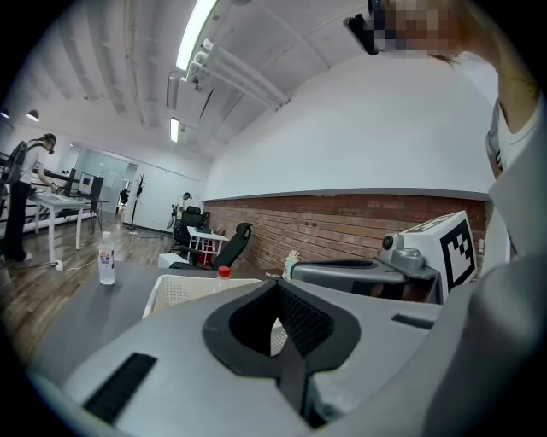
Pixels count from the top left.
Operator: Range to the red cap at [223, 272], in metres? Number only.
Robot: 0.31
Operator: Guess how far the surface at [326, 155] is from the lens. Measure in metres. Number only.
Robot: 0.84
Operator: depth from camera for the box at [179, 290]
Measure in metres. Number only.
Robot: 0.33
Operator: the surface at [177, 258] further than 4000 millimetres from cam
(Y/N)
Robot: N.
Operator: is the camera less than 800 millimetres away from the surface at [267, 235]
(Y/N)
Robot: N.
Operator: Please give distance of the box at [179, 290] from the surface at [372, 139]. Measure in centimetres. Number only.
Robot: 119
